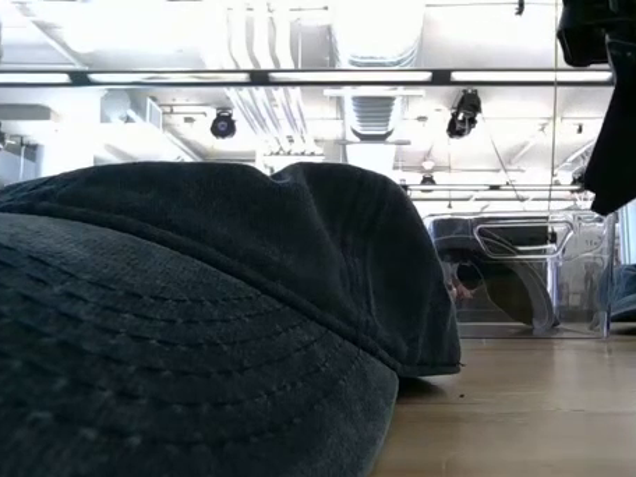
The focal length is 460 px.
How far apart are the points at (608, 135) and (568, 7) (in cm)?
9.6
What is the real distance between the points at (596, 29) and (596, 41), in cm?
1.1
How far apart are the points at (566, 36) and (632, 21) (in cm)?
3.9
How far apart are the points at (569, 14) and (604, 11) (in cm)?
2.0
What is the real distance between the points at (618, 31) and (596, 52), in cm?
8.1
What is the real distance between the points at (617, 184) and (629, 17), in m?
0.097
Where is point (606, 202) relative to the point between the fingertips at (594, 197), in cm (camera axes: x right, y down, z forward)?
1.4, 0.2, 1.4
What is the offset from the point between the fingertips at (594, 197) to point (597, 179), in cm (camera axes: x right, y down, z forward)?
-0.9, -0.7, -2.1
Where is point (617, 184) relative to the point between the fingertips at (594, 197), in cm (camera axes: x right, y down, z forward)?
2.1, -0.9, 1.4
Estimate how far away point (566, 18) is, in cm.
28.0
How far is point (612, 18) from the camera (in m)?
0.270
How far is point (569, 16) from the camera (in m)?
0.279
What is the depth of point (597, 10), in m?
0.271
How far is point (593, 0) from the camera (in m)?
0.269
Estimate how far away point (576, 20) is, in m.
0.276
